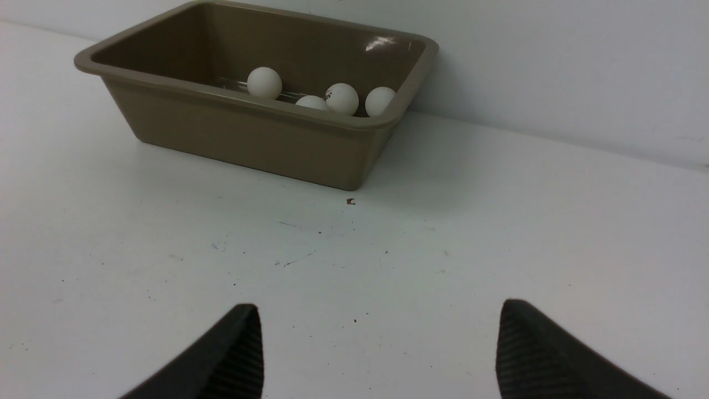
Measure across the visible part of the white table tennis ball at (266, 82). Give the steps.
Physical size ≈ 3.9 cm
Endpoints: (247, 79), (281, 85)
Size in pixels = √((281 − 247)² + (85 − 79)²) = 35 px
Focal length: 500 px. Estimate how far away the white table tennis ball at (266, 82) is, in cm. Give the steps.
Depth = focal length × physical size / size in pixels = 500 × 3.9 / 35 = 55.7 cm
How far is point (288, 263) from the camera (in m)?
0.40
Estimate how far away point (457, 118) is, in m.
0.62
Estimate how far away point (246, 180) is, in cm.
48.1
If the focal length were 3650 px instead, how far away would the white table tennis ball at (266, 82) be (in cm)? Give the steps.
Depth = focal length × physical size / size in pixels = 3650 × 3.9 / 35 = 406.7 cm
